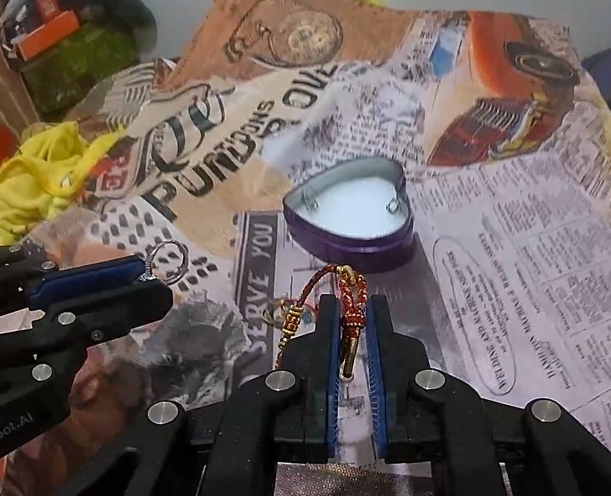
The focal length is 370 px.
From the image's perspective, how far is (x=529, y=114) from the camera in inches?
14.08

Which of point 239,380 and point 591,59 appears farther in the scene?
point 591,59

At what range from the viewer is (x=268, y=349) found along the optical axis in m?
0.231

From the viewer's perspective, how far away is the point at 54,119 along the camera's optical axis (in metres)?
1.431

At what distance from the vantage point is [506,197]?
0.279m

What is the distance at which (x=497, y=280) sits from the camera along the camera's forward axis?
230 mm

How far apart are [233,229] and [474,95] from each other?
0.315 meters

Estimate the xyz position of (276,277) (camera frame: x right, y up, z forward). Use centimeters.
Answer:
(-2.1, -2.1, 27.4)

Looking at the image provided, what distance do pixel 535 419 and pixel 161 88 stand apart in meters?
0.737

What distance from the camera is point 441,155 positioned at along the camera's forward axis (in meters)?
0.337

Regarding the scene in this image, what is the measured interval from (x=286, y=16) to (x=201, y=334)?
59.8 cm

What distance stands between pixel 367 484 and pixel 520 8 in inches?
60.20

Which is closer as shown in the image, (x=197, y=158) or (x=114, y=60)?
(x=197, y=158)

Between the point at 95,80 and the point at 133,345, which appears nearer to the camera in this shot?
the point at 133,345

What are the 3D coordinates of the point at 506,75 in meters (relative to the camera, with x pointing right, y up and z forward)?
(0.324, 0.278, 0.500)

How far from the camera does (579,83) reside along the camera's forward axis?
445mm

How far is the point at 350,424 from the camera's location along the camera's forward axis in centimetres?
18.2

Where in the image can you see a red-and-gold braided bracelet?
(352, 300)
